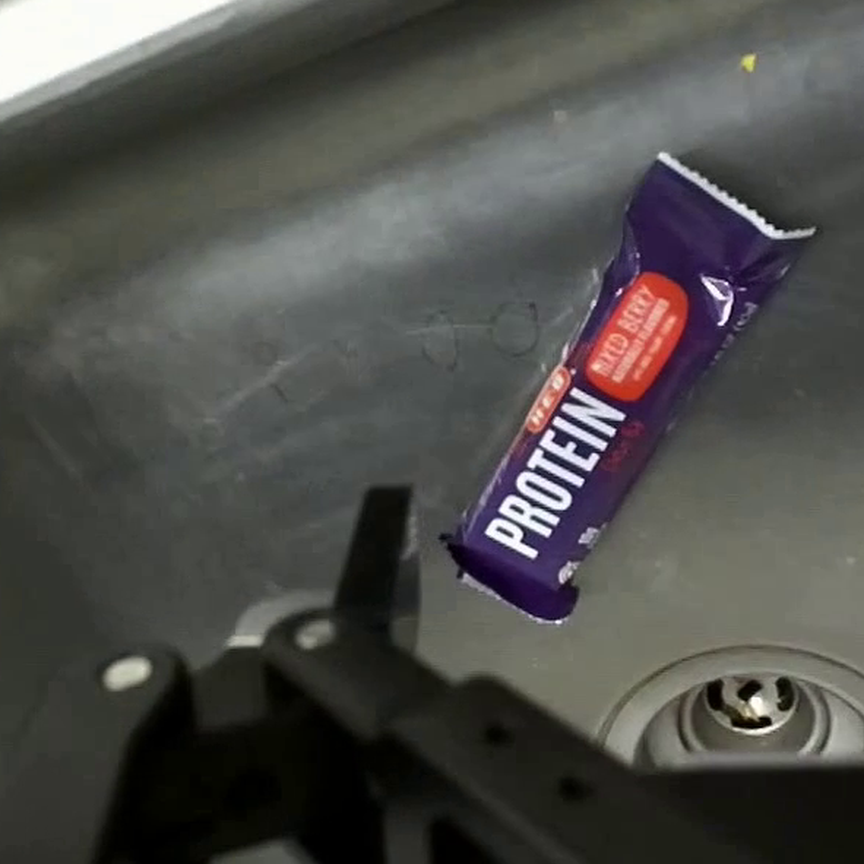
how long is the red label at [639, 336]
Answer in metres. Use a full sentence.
The longest visible dimension of the red label at [639, 336] is 0.036 meters.
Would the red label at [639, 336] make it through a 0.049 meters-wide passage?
Yes
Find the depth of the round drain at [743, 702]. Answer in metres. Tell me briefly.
The round drain at [743, 702] sits 0.363 meters from the camera.
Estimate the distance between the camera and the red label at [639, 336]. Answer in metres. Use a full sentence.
From where the picture was taken, the red label at [639, 336] is about 0.295 meters away.
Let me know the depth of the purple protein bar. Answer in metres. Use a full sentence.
The distance between the lens and the purple protein bar is 0.288 meters.
